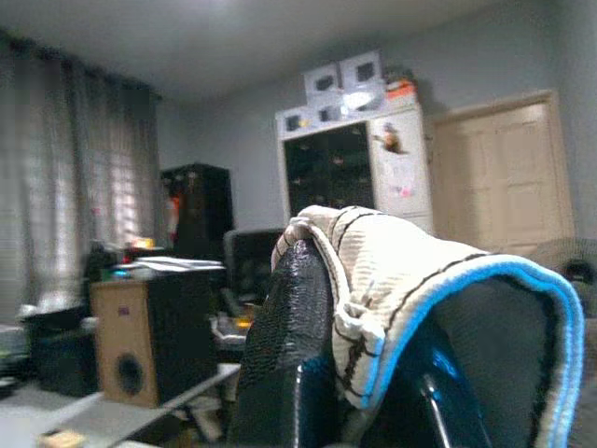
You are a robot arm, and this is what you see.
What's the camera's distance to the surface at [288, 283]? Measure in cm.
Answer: 7.0 cm
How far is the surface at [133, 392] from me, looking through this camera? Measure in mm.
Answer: 1010 mm
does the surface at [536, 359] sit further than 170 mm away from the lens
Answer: no
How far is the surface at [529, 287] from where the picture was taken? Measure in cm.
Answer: 6.7 cm
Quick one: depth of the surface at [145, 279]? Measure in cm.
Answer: 104.6 cm
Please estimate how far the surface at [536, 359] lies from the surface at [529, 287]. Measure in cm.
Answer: 1.6 cm
